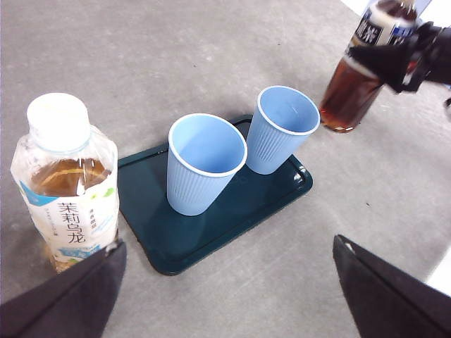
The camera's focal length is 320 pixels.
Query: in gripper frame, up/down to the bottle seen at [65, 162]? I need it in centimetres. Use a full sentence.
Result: In the end effector frame, the vertical misalignment between the approach axis and the bottle seen at [65, 162] is 0.8 centimeters up.
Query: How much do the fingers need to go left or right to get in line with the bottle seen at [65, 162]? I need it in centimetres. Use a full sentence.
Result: The horizontal offset in the image from the tool tip to the bottle seen at [65, 162] is 10.0 centimeters to the left.
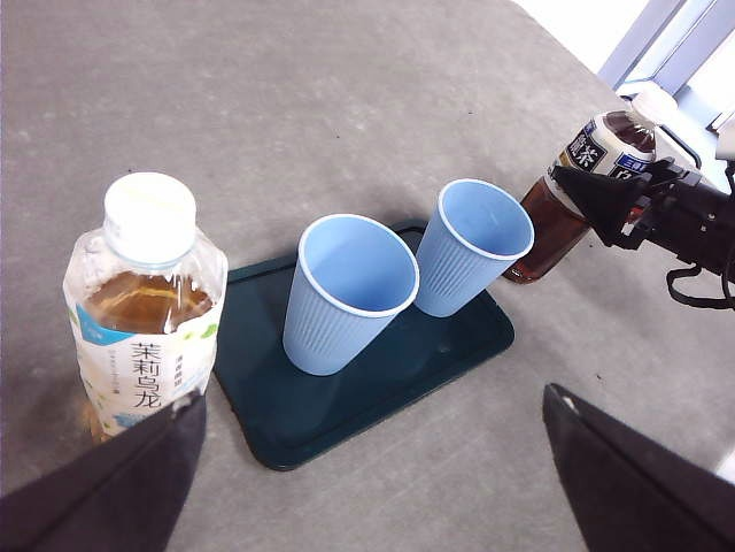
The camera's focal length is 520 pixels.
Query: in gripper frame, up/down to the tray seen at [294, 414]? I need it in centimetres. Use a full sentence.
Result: In the end effector frame, the vertical misalignment between the approach axis and the tray is 15.4 centimeters down.
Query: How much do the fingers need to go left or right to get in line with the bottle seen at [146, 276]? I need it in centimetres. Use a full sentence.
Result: The horizontal offset in the image from the tool tip to the bottle seen at [146, 276] is 8.8 centimeters to the left.
